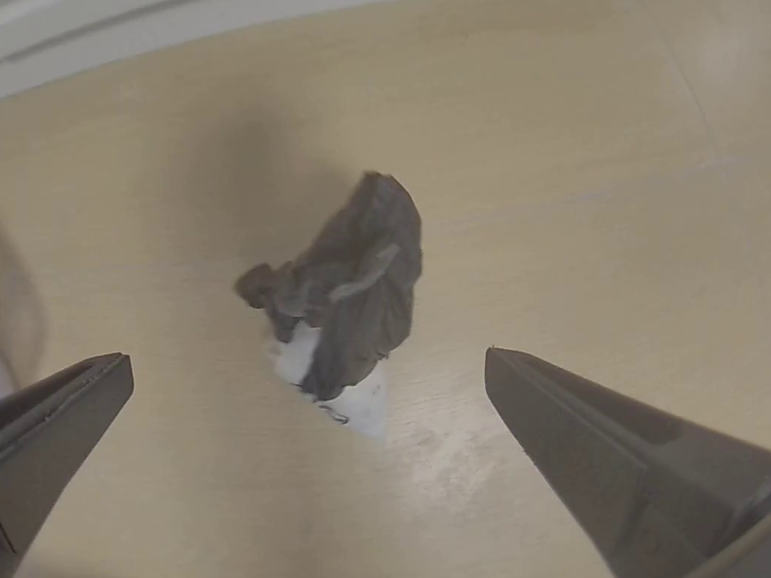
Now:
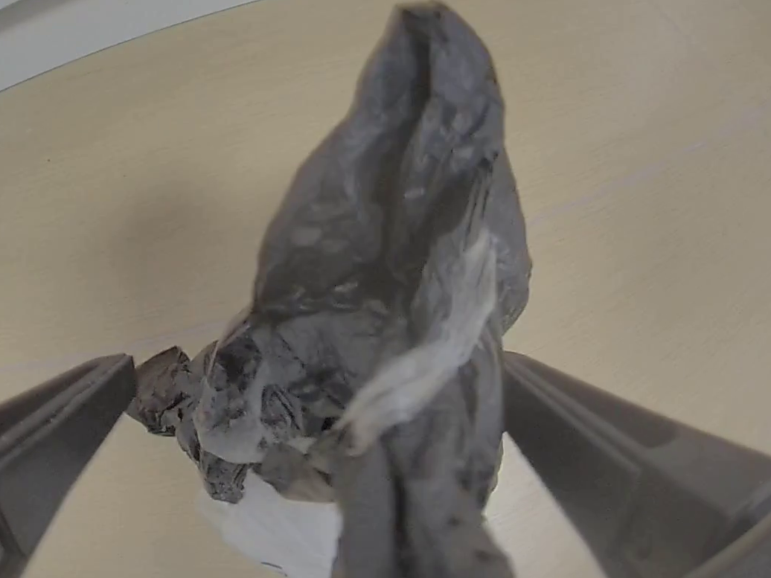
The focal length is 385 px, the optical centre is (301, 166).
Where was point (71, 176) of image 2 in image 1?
[190, 137]
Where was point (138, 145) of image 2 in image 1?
[241, 121]
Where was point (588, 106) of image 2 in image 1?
[572, 136]
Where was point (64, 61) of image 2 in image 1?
[179, 42]
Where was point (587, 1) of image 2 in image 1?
[607, 40]
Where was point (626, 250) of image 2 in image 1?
[565, 249]
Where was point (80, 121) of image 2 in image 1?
[195, 95]
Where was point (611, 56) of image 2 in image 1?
[609, 95]
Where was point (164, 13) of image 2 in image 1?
[261, 15]
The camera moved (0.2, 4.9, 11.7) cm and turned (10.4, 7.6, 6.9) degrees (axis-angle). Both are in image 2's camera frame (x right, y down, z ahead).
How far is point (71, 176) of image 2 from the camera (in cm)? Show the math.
In image 1: (190, 137)
Lens distortion: too large to triangulate
Depth by eye ≈ 25.5 cm
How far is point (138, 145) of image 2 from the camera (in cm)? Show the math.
In image 1: (241, 121)
Lens distortion: small
Corrected for the turn = (241, 121) rotated by (-10.4, -7.6, -6.9) degrees = (187, 202)
Disparity in y = 202 - 145 = 57 px
Pixels from centre = 202 - 166 = 36 px
Depth = (focal length × move down - pixels from centre × move ahead) / disparity = (385 × 4.9 - 36 × 11.7) / 57 = (1886.5 - 421.2) / 57 = 1465.3 / 57 = 25.7 cm
